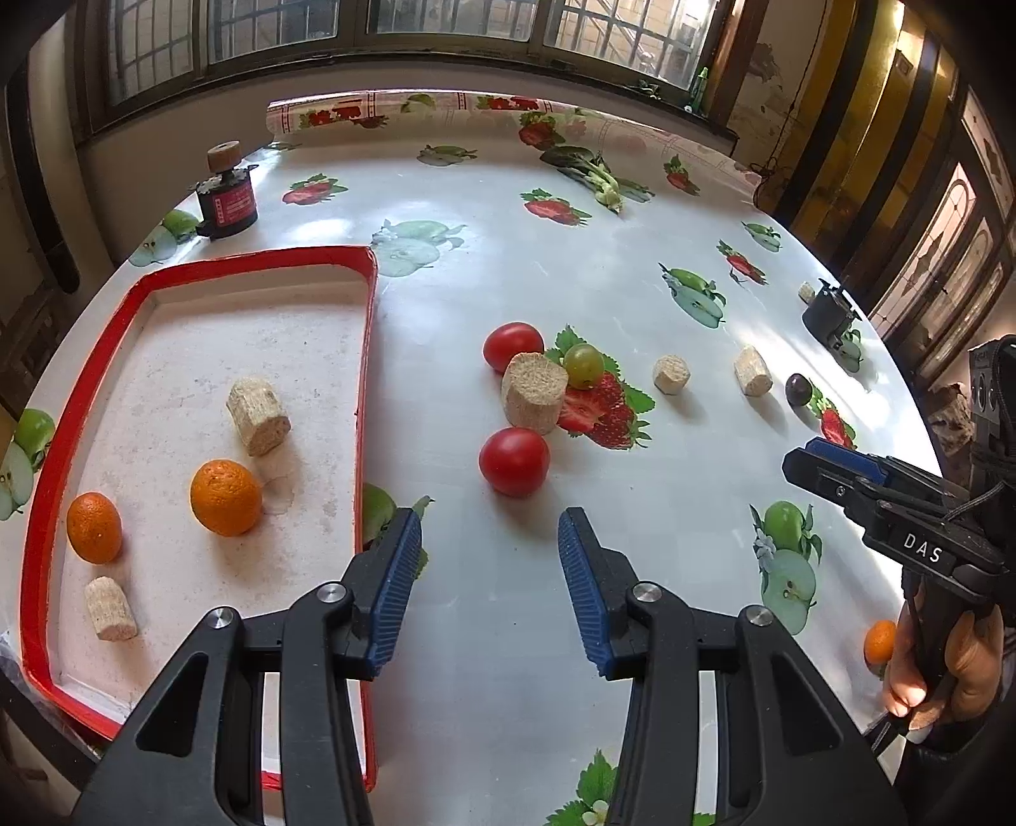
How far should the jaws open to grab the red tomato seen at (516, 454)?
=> 3.2 cm
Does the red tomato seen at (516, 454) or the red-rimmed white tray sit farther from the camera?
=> The red-rimmed white tray
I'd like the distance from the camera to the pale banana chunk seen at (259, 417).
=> 16.0 cm
